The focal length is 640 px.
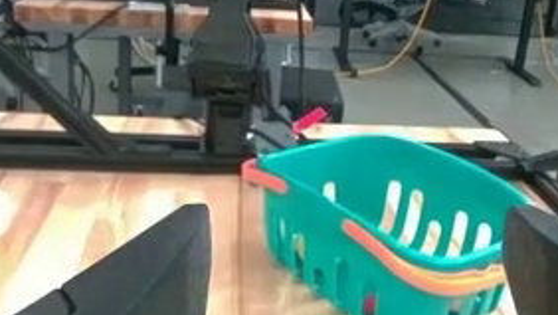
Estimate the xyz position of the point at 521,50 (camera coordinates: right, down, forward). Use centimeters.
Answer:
(185.2, -81.7, 475.4)

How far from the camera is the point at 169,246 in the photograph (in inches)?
3.44

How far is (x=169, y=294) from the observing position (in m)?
0.081

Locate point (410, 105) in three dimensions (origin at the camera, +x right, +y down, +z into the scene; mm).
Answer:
(785, -308, 3766)

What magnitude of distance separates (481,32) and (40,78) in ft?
15.983

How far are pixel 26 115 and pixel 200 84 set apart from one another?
11.40 inches

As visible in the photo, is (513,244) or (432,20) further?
(432,20)

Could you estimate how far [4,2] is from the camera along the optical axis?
1.753 metres

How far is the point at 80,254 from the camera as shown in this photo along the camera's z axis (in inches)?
22.95

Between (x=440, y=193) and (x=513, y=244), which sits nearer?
(x=513, y=244)

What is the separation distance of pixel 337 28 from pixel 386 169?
174.96 inches

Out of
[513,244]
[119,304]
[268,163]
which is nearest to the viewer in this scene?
[119,304]

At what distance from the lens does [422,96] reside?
3.970 m

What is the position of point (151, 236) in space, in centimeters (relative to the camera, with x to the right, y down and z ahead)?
(-1.8, 1.1, 9.1)

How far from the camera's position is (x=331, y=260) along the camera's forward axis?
48.9 centimetres

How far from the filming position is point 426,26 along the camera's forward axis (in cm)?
506.9

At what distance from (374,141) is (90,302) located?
1.832 feet

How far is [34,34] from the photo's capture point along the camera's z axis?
1.749 meters

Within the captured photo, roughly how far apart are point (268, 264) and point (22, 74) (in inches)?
13.42

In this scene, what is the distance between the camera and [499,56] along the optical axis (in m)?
5.151

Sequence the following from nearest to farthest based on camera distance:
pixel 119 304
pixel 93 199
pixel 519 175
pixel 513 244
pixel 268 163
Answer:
pixel 119 304 < pixel 513 244 < pixel 268 163 < pixel 93 199 < pixel 519 175

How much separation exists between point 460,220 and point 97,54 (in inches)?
97.79
